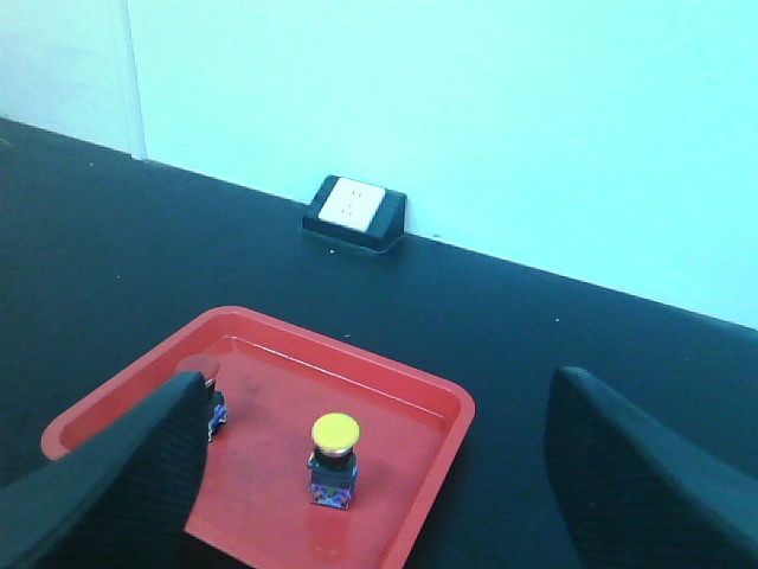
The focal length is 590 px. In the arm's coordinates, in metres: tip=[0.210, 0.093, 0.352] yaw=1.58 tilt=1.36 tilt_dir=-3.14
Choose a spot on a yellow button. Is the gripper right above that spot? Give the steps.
Yellow button: at (335, 432)
Where the gripper would land: below the picture
Offset right in the picture ≈ -0.012 m
Offset up in the picture ≈ 0.239 m
Picture right, in the arm's axes = (cos(yaw), sin(yaw)) = (cos(1.58), sin(1.58)) = (-0.009, 1.000)
Picture up, in the arm's axes = (-sin(yaw), cos(yaw)) = (-1.000, -0.009)
Move = offset right · picture right + offset up · picture up = -0.012 · (-0.009, 1.000) + 0.239 · (-1.000, -0.009) = (-0.239, -0.014) m
Target = tip + move = (0.210, 0.093) + (-0.239, -0.014) = (-0.029, 0.079) m
Distance to move = √((-0.239)² + (-0.014)²) = 0.239 m
Lined up (within 0.02 m)? 0.239 ≥ 0.02, so no
